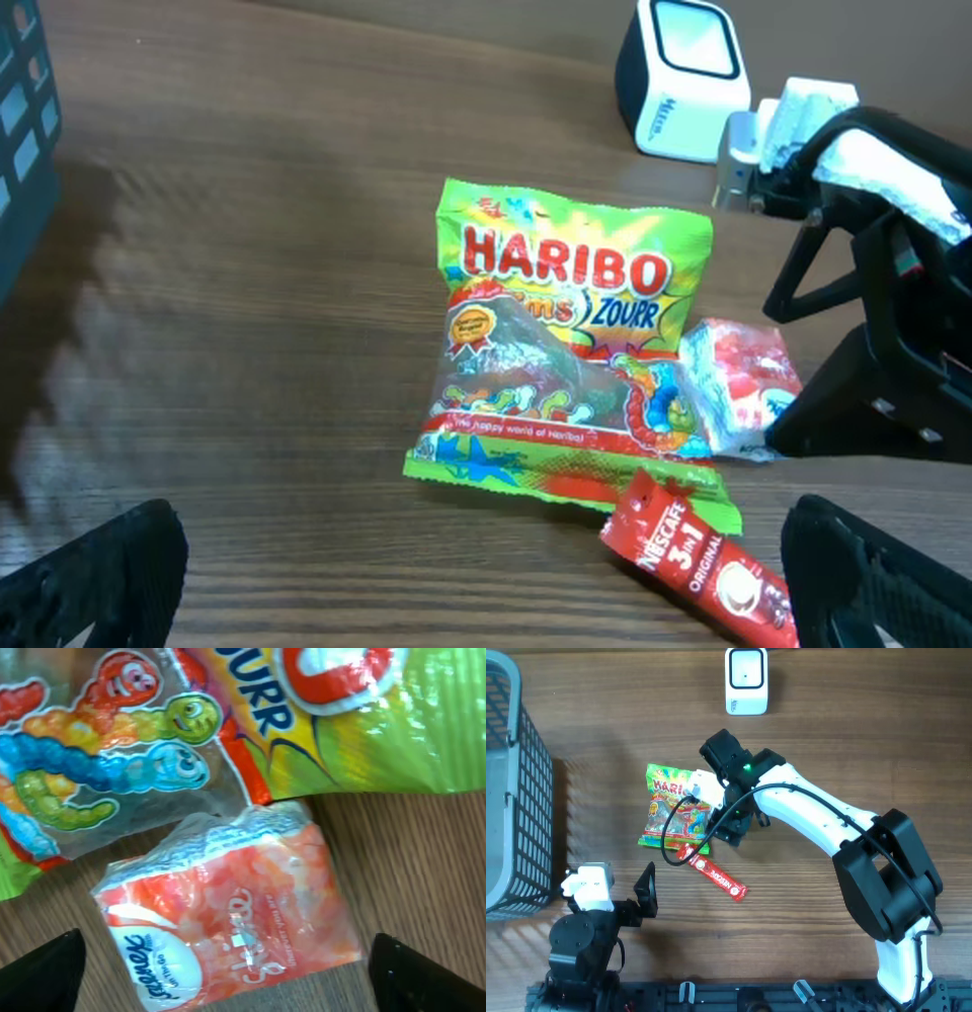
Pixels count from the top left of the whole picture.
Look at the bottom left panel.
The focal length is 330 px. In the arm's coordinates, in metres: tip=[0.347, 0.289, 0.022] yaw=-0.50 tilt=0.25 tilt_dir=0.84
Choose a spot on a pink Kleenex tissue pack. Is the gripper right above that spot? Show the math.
Pink Kleenex tissue pack: pixel (230, 912)
Going straight down, the gripper lands at: (226, 949)
Error right in the picture ≈ 0.001 m
Error up in the picture ≈ 0.012 m
Picture right, in the arm's axes = (cos(yaw), sin(yaw)) = (cos(-0.50), sin(-0.50)) = (0.878, -0.479)
Picture up, in the arm's axes = (-sin(yaw), cos(yaw)) = (0.479, 0.878)
Move = error right × picture right + error up × picture up = 0.001 × (0.878, -0.479) + 0.012 × (0.479, 0.878) = (0.007, 0.010) m
Goal = tip + move = (0.347, 0.289) + (0.007, 0.010) = (0.354, 0.299) m
Length of the move = √(0.007² + 0.010²) = 0.012 m
Lined up (within 0.02 m)? 0.012 < 0.02, so yes
